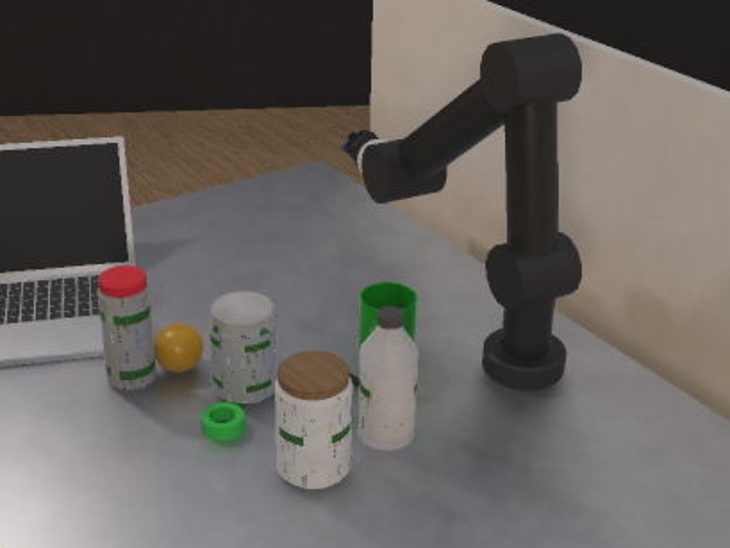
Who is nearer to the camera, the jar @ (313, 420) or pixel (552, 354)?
The jar @ (313, 420)
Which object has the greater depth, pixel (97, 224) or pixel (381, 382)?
Pixel (97, 224)
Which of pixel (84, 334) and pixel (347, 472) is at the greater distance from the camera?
Pixel (84, 334)
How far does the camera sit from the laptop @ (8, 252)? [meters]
Approximately 1.63 meters
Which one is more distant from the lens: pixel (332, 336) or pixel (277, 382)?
Pixel (332, 336)
